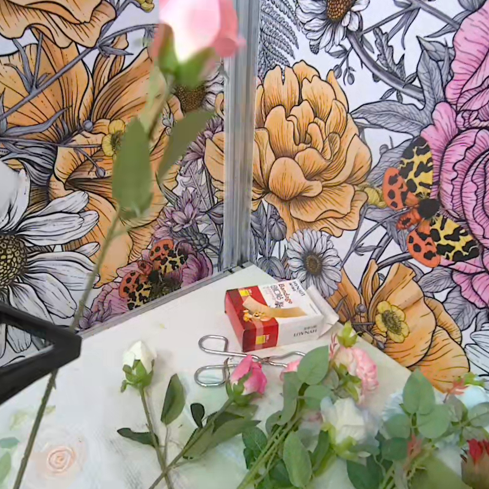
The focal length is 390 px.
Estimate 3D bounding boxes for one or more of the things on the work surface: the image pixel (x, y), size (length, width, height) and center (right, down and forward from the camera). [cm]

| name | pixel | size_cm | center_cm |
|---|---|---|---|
| white rose | [346, 425] | [4.1, 3.5, 6.3] | [11.6, 21.3, 45.0] |

